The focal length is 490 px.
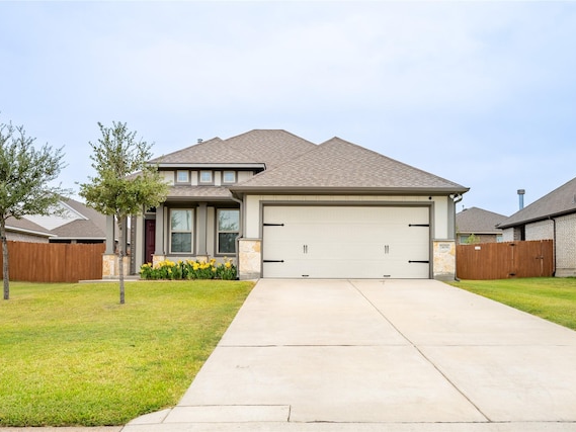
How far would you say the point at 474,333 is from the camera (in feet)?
25.6

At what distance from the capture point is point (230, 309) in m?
10.1

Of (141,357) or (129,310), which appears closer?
(141,357)

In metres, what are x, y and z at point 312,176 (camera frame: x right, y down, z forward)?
(0.80, -1.30, 15.99)

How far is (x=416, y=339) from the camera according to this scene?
7334 mm

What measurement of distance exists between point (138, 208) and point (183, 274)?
503cm

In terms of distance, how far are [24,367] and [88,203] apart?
21.0 ft

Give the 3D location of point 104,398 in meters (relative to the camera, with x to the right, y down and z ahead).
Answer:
(-1.74, 1.73, 4.65)

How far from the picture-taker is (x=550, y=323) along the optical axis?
337 inches

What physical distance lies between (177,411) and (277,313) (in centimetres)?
520

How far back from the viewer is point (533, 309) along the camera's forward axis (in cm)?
994

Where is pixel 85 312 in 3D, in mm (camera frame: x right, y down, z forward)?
(-4272, 2030, 10344)

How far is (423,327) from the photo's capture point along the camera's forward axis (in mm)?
8241

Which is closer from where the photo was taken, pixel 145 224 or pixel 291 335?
pixel 291 335

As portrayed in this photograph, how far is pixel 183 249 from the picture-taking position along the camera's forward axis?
18684 millimetres

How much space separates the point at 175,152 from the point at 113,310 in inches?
441

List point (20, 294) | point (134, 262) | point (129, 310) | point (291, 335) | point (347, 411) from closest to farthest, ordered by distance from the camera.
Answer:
point (347, 411), point (291, 335), point (129, 310), point (20, 294), point (134, 262)

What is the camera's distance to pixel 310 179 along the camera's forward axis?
51.7ft

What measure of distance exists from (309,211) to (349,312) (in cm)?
636

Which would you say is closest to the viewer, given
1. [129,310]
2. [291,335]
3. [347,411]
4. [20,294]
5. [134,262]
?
[347,411]

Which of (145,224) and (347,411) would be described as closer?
(347,411)

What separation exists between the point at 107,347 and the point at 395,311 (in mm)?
5529

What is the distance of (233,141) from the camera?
76.7ft
